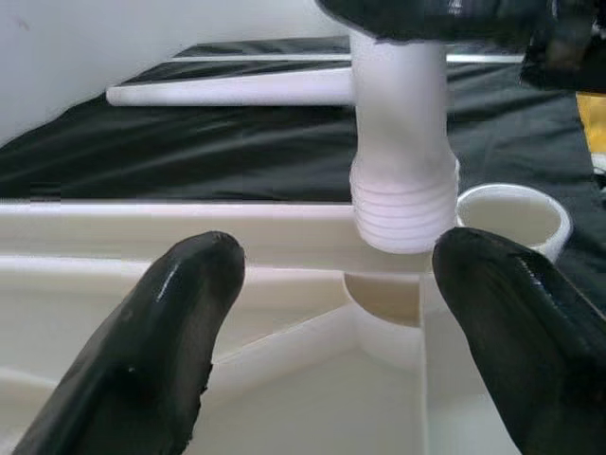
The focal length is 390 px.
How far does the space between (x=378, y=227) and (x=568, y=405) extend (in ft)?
0.34

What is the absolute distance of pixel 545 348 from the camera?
0.06 metres

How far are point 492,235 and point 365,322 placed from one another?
0.09 metres

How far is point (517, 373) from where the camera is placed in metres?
0.07

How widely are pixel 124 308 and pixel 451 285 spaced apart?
0.07m

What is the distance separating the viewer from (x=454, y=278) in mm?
90

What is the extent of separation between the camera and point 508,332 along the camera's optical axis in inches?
2.70

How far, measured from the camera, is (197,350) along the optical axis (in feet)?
0.24

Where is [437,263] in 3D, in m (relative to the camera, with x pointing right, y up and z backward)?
(0.034, -0.009, -0.099)

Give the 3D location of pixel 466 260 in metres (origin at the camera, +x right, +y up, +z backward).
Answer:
(0.035, -0.007, -0.084)

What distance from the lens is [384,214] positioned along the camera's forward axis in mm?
153

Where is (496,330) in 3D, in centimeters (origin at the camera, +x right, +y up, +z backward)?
(3.6, -1.9, -7.2)

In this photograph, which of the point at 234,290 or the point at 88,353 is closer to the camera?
the point at 88,353

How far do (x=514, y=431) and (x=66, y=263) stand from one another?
222 mm

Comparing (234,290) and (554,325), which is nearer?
(554,325)

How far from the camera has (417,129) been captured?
138mm

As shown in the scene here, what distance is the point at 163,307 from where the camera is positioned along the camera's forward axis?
6.5 centimetres

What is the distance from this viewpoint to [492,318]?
73 millimetres

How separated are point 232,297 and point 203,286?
2.0cm
